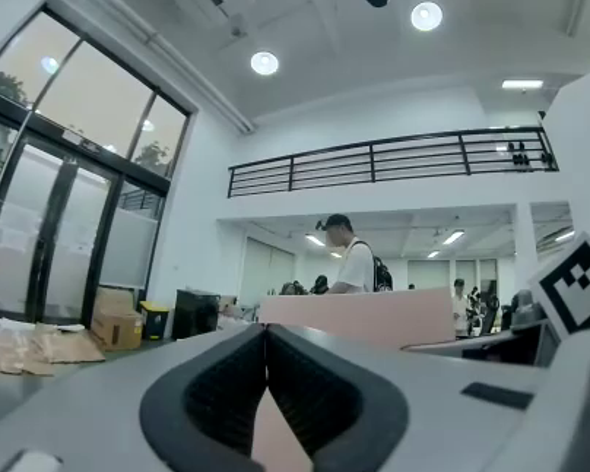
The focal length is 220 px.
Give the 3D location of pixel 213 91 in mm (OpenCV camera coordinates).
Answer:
(-1483, -2770, 3499)

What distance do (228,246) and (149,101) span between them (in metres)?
3.256

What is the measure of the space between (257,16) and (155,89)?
234.2 cm

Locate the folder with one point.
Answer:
[358, 320]

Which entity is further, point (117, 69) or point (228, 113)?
point (228, 113)

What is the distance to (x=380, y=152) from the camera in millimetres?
3300

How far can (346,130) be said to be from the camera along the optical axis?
366.6 centimetres

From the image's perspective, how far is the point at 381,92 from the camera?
3.518 metres

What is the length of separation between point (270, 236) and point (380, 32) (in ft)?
17.387

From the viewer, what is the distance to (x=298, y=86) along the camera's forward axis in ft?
13.687

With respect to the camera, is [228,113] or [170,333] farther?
[228,113]

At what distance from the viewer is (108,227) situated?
2503mm

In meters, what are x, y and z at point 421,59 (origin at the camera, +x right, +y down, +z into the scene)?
(2.503, -3.210, 3.202)

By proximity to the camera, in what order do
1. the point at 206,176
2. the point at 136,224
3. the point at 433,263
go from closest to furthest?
the point at 136,224 → the point at 206,176 → the point at 433,263

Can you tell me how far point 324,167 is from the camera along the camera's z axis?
3684 mm

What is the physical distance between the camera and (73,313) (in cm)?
202.4

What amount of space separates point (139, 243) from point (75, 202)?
1177 mm

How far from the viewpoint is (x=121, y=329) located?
81.41 inches
